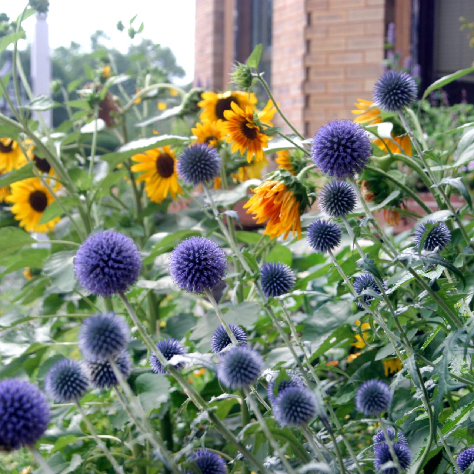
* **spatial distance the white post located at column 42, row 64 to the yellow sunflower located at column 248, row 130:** 2.19 meters
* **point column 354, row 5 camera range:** 2.91 meters
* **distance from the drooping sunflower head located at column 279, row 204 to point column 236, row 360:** 0.31 meters
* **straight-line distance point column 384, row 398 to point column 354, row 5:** 2.16 meters
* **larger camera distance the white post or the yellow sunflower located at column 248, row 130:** the white post
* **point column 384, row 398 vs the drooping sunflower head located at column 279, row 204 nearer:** point column 384, row 398
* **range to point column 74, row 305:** 1.78 meters
